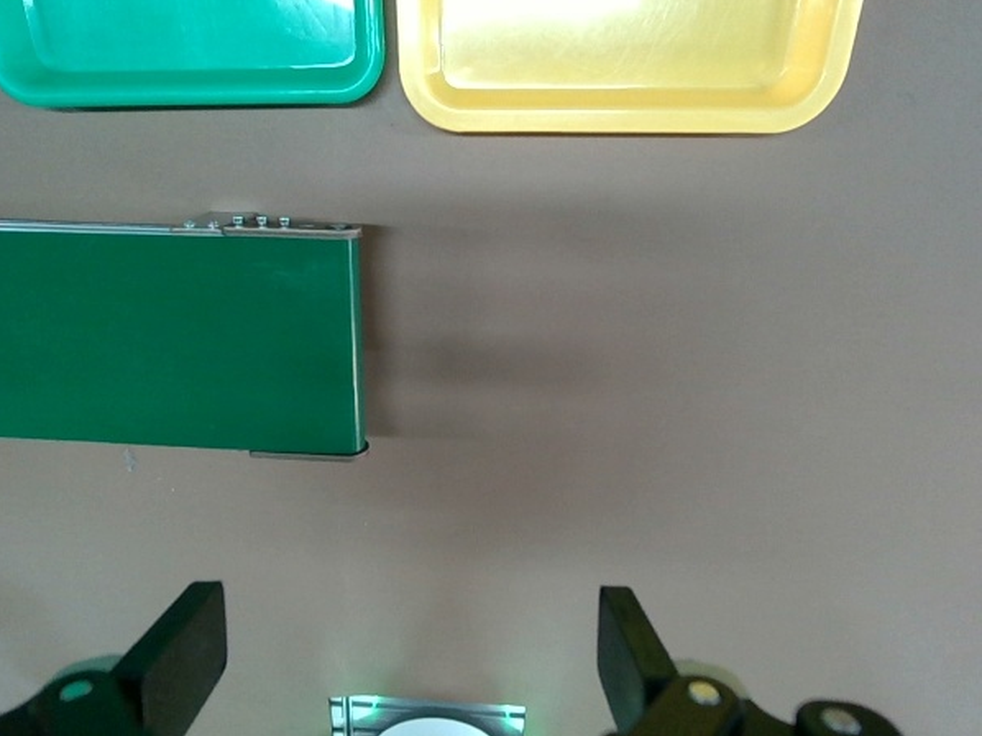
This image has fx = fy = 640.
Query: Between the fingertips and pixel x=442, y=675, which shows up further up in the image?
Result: the fingertips
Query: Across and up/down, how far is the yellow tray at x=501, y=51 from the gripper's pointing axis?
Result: 3.9 centimetres right and 23.2 centimetres up
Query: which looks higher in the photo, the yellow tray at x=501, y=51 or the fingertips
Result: the yellow tray at x=501, y=51
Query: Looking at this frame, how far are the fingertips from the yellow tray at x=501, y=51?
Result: 35.3 centimetres
